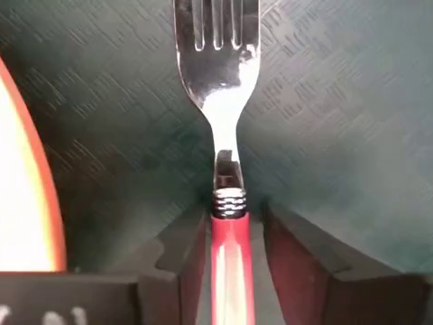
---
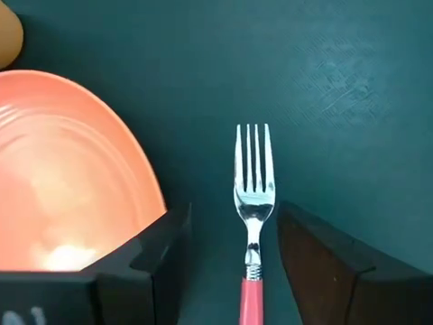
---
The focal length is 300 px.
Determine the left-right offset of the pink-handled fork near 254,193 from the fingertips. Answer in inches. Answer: The arm's lateral step to align the jaws with the pink-handled fork near 254,193 is 0.8 in right.
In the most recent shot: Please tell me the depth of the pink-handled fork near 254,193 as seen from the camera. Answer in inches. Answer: The pink-handled fork near 254,193 sits 7.7 in from the camera.
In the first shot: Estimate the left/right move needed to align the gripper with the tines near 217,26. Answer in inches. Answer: The lateral offset of the tines near 217,26 from the gripper fingertips is 0.3 in left.
